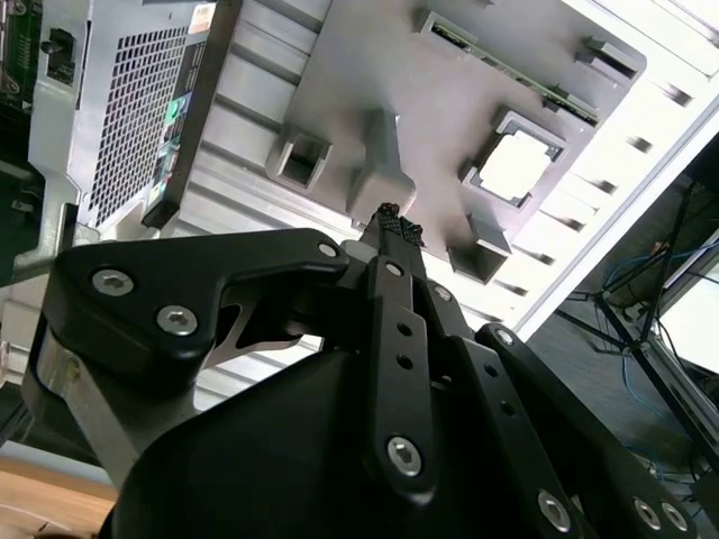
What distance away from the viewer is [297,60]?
325 millimetres

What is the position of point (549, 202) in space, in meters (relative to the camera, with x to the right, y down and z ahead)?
(0.164, -0.055, 0.378)

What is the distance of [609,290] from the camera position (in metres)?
1.268

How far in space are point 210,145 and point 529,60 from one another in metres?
0.251

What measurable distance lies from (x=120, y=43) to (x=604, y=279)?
1503mm

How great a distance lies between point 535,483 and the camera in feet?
0.225

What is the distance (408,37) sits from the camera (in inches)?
12.19

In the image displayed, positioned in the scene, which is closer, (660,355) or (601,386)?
(660,355)

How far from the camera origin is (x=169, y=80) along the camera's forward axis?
0.269 metres

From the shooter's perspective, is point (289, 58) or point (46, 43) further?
point (289, 58)

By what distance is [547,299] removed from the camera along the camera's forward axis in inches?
16.95

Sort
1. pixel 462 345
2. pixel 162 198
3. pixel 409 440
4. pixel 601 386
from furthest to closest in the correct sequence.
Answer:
pixel 601 386 → pixel 162 198 → pixel 462 345 → pixel 409 440

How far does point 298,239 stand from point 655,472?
2.357 metres

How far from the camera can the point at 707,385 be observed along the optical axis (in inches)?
62.50

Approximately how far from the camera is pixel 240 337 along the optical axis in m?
0.104

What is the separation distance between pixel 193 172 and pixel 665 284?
1211 mm

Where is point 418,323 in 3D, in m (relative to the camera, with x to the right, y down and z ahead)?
(0.013, 0.012, 0.098)

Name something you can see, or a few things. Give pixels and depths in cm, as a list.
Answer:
- cpu [515,167]: 34.0 cm
